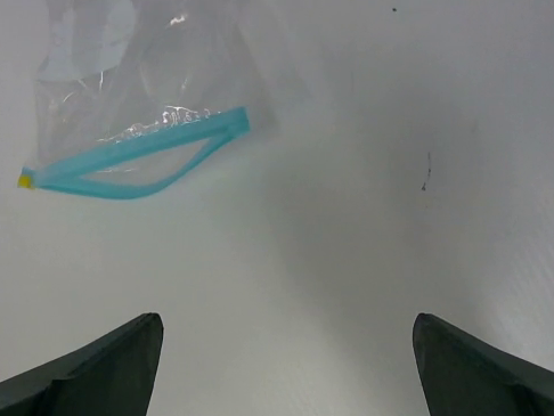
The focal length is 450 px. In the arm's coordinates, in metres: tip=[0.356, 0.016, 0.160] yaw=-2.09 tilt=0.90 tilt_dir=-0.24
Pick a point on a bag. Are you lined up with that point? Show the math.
Bag: pixel (147, 84)
Spot straight below the gripper: (363, 292)
Gap right in the picture ≈ -0.156 m
Gap up in the picture ≈ 0.150 m
Picture right, in the arm's axes = (cos(yaw), sin(yaw)) = (cos(-2.09), sin(-2.09)) = (-0.496, -0.868)
Picture up, in the arm's axes = (-sin(yaw), cos(yaw)) = (0.868, -0.496)
Move = gap right × picture right + gap up × picture up = -0.156 × (-0.496, -0.868) + 0.150 × (0.868, -0.496) = (0.208, 0.061) m
Goal = tip + move = (0.356, 0.016) + (0.208, 0.061) = (0.564, 0.077) m
Length of the move = √(0.208² + 0.061²) = 0.217 m
Lined up (within 0.02 m)? 0.217 ≥ 0.02, so no
